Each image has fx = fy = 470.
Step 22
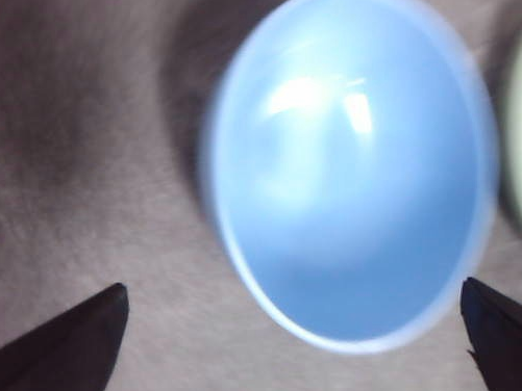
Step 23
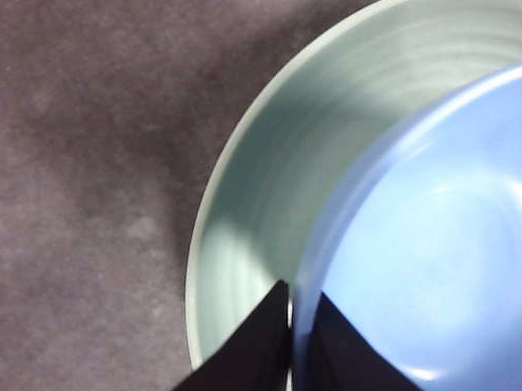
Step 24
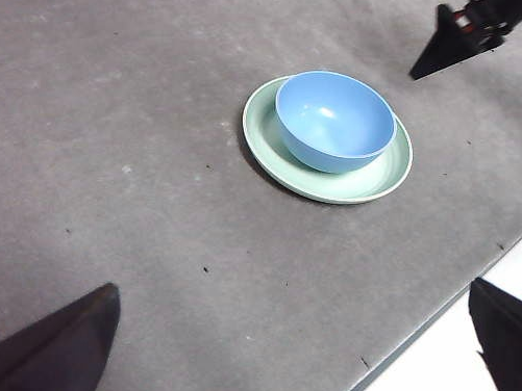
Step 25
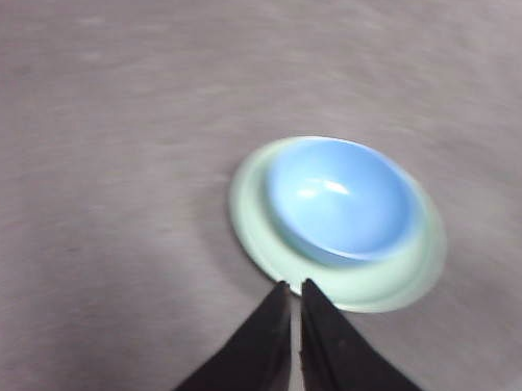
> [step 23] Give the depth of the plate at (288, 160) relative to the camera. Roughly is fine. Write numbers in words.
One hundred sixty-six millimetres.
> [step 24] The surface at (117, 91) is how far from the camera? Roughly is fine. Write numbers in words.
Five hundred forty-three millimetres.
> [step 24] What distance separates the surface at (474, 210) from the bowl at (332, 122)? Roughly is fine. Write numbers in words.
One hundred ninety-four millimetres.
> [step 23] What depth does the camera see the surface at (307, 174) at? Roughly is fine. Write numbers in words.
One hundred sixty-eight millimetres.
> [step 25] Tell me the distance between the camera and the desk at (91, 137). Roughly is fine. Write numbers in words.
Four hundred ninety-two millimetres.
